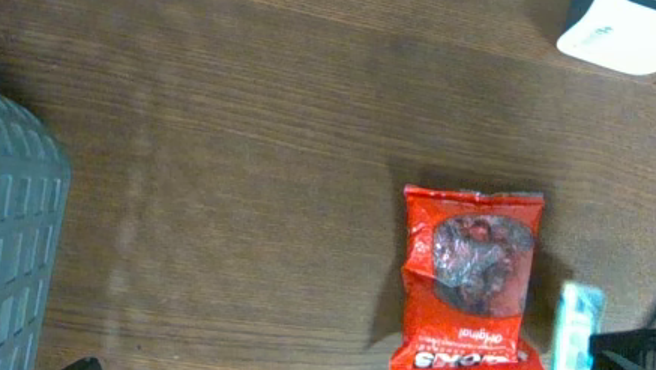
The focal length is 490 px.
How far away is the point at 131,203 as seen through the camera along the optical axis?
38.2cm

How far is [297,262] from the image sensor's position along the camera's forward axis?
387mm

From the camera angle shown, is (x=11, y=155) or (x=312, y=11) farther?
(x=312, y=11)

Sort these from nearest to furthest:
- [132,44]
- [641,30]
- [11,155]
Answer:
1. [11,155]
2. [641,30]
3. [132,44]

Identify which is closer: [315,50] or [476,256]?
[476,256]

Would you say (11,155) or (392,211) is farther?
(392,211)

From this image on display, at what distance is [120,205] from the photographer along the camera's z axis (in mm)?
382

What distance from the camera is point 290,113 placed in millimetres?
389

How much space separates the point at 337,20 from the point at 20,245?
269 millimetres

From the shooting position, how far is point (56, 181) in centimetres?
34.4

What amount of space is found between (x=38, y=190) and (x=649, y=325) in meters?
0.462

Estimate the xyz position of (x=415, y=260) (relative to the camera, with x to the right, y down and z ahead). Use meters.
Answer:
(0.068, 0.059, 0.373)

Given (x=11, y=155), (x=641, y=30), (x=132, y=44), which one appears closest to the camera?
(x=11, y=155)

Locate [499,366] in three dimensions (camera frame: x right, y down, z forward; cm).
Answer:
(12.9, 13.7, 35.5)

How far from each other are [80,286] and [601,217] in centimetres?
42.5

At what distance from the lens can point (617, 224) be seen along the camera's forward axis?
0.400m

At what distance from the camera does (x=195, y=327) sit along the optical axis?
15.08 inches

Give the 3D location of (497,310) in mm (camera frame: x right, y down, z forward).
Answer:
(128, 94, 356)

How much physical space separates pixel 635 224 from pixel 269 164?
1.027 ft

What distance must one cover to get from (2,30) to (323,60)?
0.241m

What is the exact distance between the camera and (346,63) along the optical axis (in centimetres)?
39.1

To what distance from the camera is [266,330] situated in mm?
385

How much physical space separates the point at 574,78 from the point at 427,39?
5.06 inches
